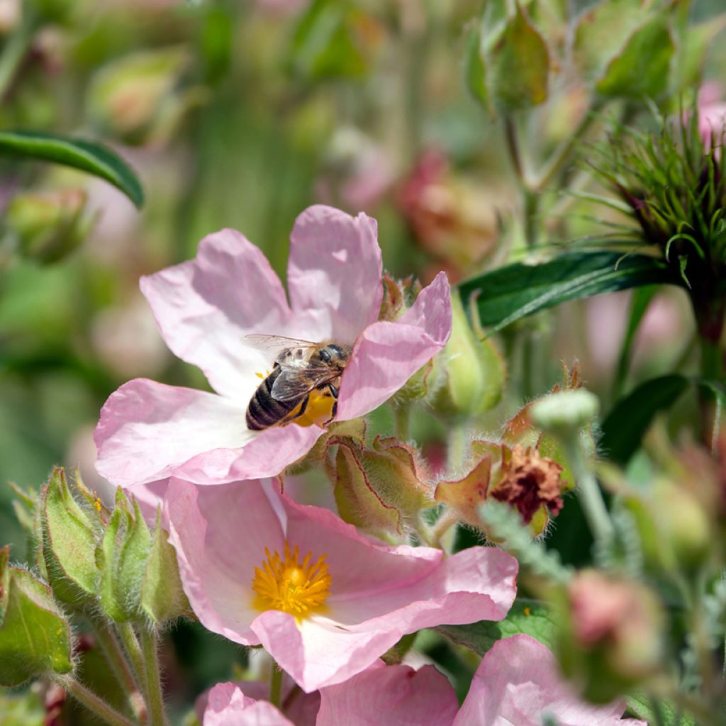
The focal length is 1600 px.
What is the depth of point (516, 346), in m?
0.210
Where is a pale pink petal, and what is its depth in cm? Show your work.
Location: (218, 309)
Edge pixels: (211, 235), (229, 395)
Span in the image = √((229 − 211)² + (395 − 235)²) = 161 px
True span ≈ 1.9 cm
Depth = focal length × true span ÷ span in the image = 1600 × 1.9 ÷ 161 = 18.9 cm
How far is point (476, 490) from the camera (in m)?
0.159
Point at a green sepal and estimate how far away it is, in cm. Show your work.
Location: (66, 542)
Edge pixels: (54, 470), (80, 605)
Span in the image = √((80 − 54)² + (605 − 470)²) = 137 px
True span ≈ 1.4 cm
Depth = focal length × true span ÷ span in the image = 1600 × 1.4 ÷ 137 = 16.4 cm
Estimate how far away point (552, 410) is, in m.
0.139
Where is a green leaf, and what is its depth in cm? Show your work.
Location: (559, 283)
Edge pixels: (463, 300), (663, 264)
Span in the image = √((663 − 463)² + (300 − 264)²) = 203 px
True span ≈ 2.4 cm
Depth = focal length × true span ÷ span in the image = 1600 × 2.4 ÷ 203 = 18.9 cm
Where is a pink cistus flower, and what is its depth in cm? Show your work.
Location: (237, 363)
Edge pixels: (97, 461), (443, 273)
Span in the image = √((443 − 97)² + (461 − 273)²) = 394 px
True span ≈ 4.5 cm
Depth = focal length × true span ÷ span in the image = 1600 × 4.5 ÷ 394 = 18.3 cm
